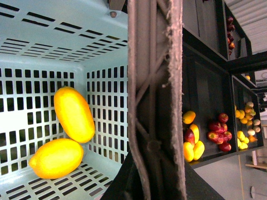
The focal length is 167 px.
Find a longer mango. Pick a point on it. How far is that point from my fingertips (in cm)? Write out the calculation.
Where the fingertips would meet: at (148, 137), depth ≈ 10.2 cm
Longer mango: at (74, 114), depth ≈ 29.0 cm
Forward = object depth - fingertip depth = 29.0 - 10.2 = 18.8 cm
Right of the fingertips ≈ -11.2 cm
Down from the fingertips ≈ -0.1 cm
Total distance = √(forward² + right² + down²) = √(18.8² + (-11.2)² + (-0.1)²) = 21.9 cm
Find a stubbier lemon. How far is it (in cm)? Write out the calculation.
Pixel: (56, 158)
Edge pixels: (47, 142), (67, 174)
Apparent size = √((67 - 47)² + (174 - 142)²) = 38 px
Actual size ≈ 6.5 cm
Depth = focal length · actual size / apparent size = 167 · 6.5 / 38 = 28.6 cm
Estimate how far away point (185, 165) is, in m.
0.069
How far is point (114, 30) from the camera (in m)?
0.194
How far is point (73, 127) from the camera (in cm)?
29.2
